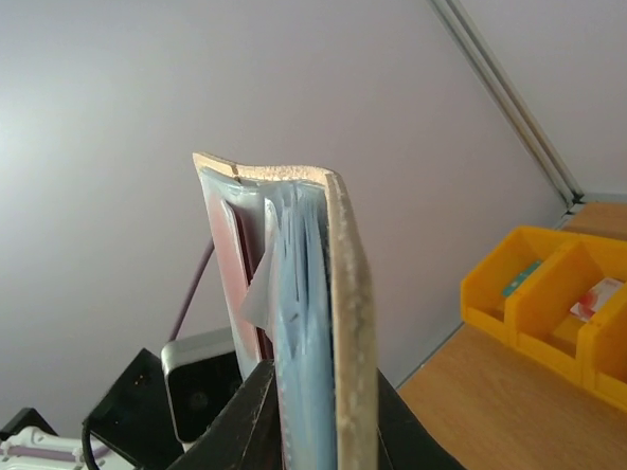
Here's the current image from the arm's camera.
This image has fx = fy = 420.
Input: Tell me how far into the scene the spot at (343, 336) sits, measured from the camera. Roughly is fine.
Output: 0.06 m
Input: Camera distance of the spot at (415, 102)? Roughly is fine.
Output: 0.72 m
Input: If I'm looking through this camera, how far away is the spot at (307, 16)? Roughly is fine.
Output: 0.66 m
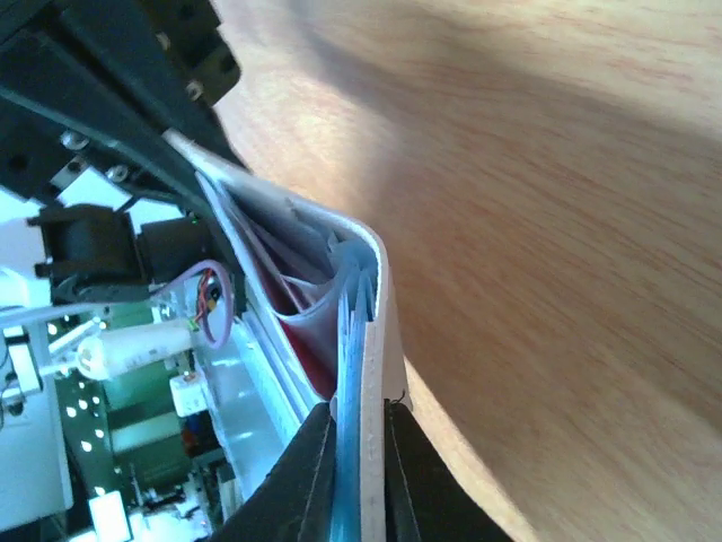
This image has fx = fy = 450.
Input: Tell me how far into the scene the spot at (182, 440) sits, measured from the camera. Roughly is fine.
Output: 4.63 m
Input: Camera distance of the spot at (713, 130)? Roughly is fine.
Output: 0.07 m
Input: If I'm looking through this camera, how far away is the spot at (132, 49)? Roughly is fine.
Output: 0.12 m
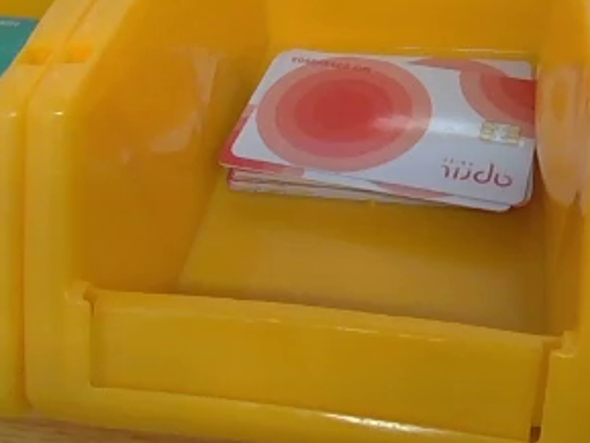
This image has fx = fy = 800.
Input: Tell me how far into the scene the spot at (415, 358) sits, measured from the camera. Roughly is fine.
Output: 0.15 m
Input: Camera distance of the spot at (158, 121)? Roughly is fine.
Output: 0.20 m
Input: If I'm looking through this camera, how far away is the spot at (139, 217)? Roughly is fine.
Output: 0.19 m
